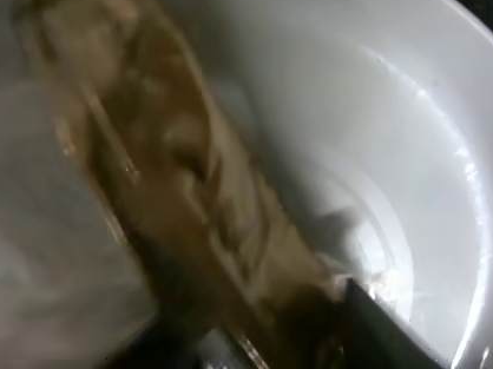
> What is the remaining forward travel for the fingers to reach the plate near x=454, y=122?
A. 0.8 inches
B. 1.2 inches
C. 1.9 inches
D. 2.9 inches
A.
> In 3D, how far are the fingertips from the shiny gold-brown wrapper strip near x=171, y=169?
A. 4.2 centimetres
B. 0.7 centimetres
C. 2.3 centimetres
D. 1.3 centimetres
A.
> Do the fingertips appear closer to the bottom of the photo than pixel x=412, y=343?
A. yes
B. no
B.
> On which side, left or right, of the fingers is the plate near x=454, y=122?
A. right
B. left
A.
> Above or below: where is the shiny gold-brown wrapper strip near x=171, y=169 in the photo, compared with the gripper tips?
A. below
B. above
B.
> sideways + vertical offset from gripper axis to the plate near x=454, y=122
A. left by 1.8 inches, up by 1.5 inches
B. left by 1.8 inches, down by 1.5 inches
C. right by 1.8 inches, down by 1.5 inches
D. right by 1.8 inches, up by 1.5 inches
D.
